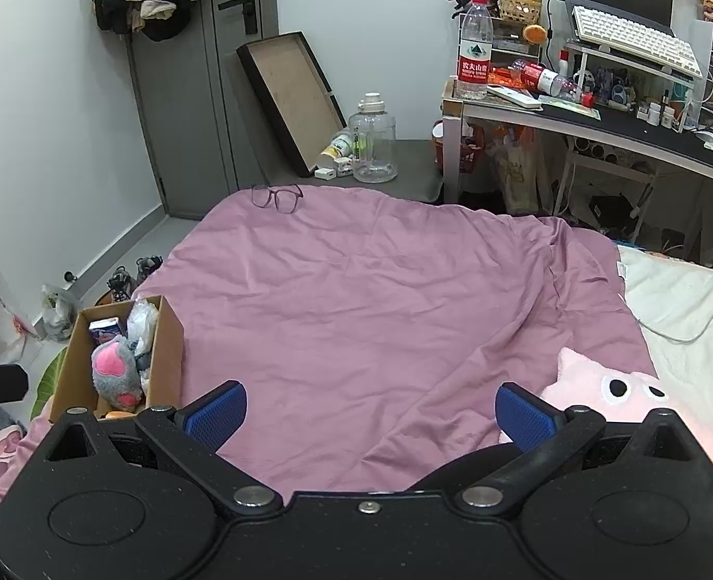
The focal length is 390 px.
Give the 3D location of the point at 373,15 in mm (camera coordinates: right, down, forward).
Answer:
(46, -852, 994)

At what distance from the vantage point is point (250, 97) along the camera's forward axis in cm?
91.0

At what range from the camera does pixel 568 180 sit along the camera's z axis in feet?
3.153

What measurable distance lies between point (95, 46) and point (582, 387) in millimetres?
1898

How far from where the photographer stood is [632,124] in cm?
67.6

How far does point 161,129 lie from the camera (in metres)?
1.516

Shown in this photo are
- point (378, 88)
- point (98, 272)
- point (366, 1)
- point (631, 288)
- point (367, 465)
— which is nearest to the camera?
point (367, 465)

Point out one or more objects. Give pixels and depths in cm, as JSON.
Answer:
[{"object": "pink duvet", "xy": [358, 312], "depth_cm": 58.2}]

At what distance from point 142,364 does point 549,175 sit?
1.089 m

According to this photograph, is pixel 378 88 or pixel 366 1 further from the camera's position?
pixel 378 88

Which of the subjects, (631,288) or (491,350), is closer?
(491,350)

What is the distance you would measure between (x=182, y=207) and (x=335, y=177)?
3.683 feet

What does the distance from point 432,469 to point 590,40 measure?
945mm

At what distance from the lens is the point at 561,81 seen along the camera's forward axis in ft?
2.402

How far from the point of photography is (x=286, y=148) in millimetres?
1006

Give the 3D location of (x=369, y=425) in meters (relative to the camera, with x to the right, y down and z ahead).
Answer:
(0.015, 0.156, 0.430)

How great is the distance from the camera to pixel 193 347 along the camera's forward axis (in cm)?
55.2

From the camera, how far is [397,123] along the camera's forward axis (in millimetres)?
1210
